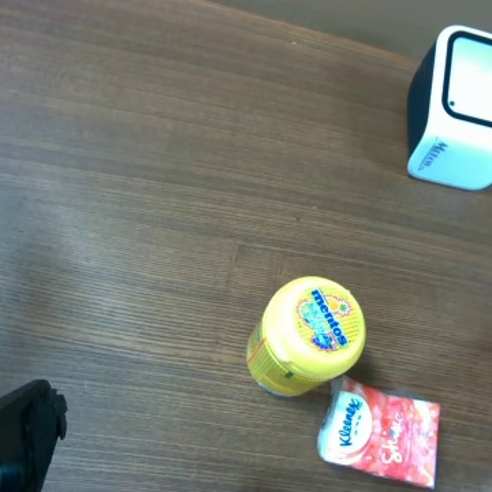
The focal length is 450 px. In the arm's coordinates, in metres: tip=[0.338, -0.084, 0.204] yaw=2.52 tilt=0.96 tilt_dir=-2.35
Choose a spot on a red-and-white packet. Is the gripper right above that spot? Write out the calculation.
Red-and-white packet: at (380, 431)
Where the gripper would land: (206, 454)
Offset right in the picture ~ 0.106 m
Offset up in the picture ~ 0.014 m
Picture right, in the arm's axes = (cos(yaw), sin(yaw)) = (cos(2.52), sin(2.52)) = (-0.813, 0.582)
Picture up, in the arm's axes = (-sin(yaw), cos(yaw)) = (-0.582, -0.813)
Move = offset right * picture right + offset up * picture up = 0.106 * (-0.813, 0.582) + 0.014 * (-0.582, -0.813) = (-0.094, 0.050) m
New position = tip + move = (0.338, -0.084) + (-0.094, 0.050) = (0.244, -0.034) m
Length of the move = sqrt((-0.094)**2 + 0.050**2) = 0.106 m
Lined up (within 0.02 m)? 0.106 >= 0.02, so no
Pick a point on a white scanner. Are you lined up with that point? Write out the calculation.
White scanner: at (468, 81)
Where the gripper would land: (206, 454)
Offset right in the picture ~ 0.197 m
Offset up in the picture ~ 0.297 m
Picture right, in the arm's axes = (cos(yaw), sin(yaw)) = (cos(2.52), sin(2.52)) = (-0.813, 0.582)
Picture up, in the arm's axes = (-sin(yaw), cos(yaw)) = (-0.582, -0.813)
Move = offset right * picture right + offset up * picture up = 0.197 * (-0.813, 0.582) + 0.297 * (-0.582, -0.813) = (-0.333, -0.127) m
New position = tip + move = (0.338, -0.084) + (-0.333, -0.127) = (0.005, -0.211) m
Length of the move = sqrt((-0.333)**2 + (-0.127)**2) = 0.356 m
Lined up (within 0.02 m)? 0.356 >= 0.02, so no
